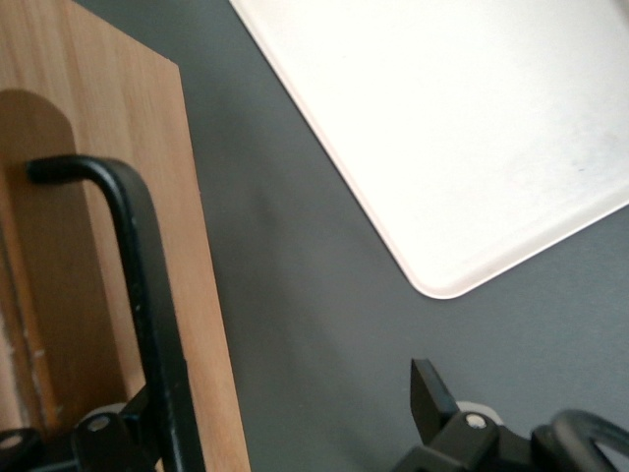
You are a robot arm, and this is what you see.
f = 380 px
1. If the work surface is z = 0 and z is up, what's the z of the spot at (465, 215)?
0.0 cm
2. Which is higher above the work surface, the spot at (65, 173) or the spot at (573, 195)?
The spot at (65, 173)
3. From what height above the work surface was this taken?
37.2 cm
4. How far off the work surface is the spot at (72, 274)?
26.8 cm
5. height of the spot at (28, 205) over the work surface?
27.7 cm
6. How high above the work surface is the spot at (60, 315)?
27.7 cm
